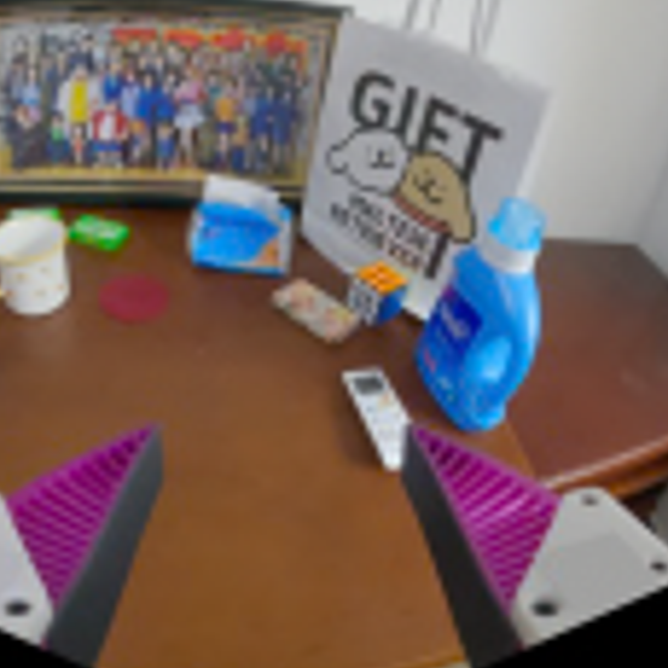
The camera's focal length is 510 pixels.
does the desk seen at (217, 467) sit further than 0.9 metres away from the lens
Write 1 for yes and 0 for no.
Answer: 0
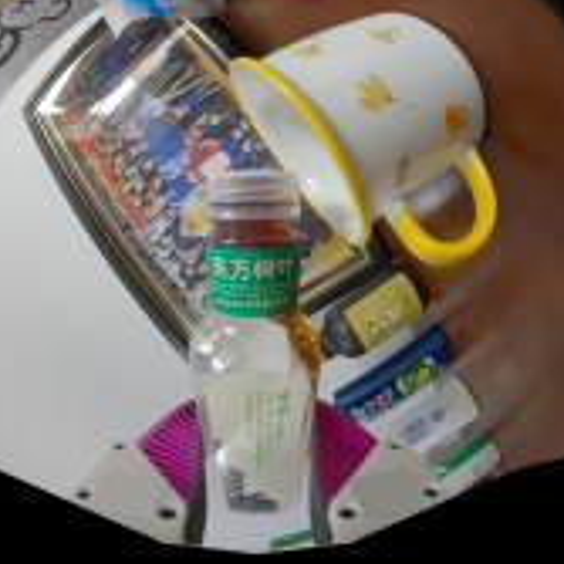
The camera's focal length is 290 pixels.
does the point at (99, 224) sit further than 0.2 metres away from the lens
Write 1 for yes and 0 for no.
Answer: 1
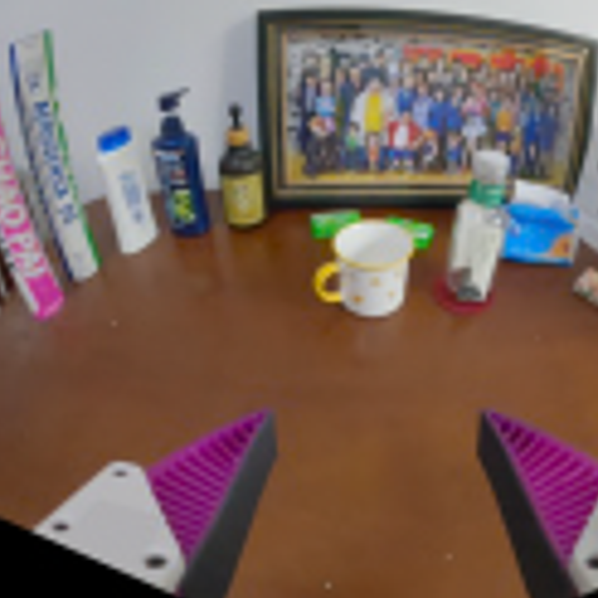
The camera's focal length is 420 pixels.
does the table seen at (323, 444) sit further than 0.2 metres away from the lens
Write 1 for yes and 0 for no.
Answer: 1
